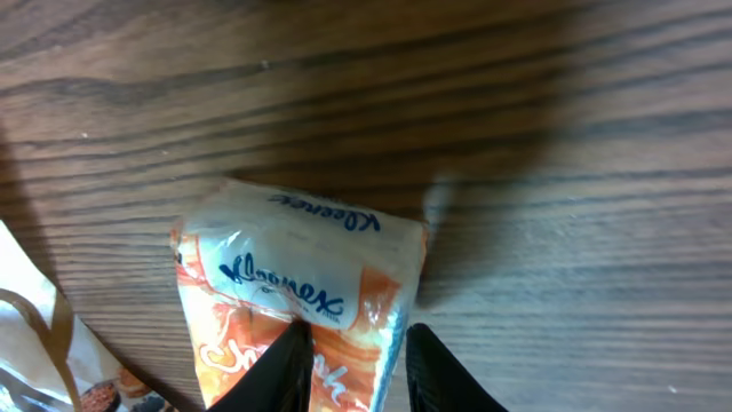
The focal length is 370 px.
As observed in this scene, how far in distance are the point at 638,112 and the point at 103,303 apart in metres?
0.173

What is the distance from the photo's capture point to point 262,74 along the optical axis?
0.257 feet

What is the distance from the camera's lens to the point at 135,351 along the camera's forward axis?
0.152 metres

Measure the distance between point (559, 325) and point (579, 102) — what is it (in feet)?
0.192

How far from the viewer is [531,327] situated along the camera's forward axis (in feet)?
0.322

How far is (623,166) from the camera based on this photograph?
0.236ft

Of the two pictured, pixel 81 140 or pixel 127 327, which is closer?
pixel 81 140

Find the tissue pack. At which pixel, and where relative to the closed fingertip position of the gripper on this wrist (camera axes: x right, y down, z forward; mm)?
(300, 285), offset (-13, -17, -14)

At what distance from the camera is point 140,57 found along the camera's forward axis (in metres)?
0.082

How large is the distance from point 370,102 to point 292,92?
0.056 feet

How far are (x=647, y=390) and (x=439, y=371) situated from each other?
2.98 inches

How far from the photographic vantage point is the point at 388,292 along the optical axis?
77mm

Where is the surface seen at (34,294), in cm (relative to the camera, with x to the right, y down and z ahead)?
(-11.7, 3.2, 13.1)

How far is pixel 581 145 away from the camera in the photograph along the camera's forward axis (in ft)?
0.235

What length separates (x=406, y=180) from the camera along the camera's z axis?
0.084 meters

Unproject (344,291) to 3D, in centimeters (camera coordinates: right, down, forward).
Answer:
(-0.4, 1.8, 7.8)

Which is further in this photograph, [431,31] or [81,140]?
[81,140]

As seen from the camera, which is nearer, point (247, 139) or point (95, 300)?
point (247, 139)
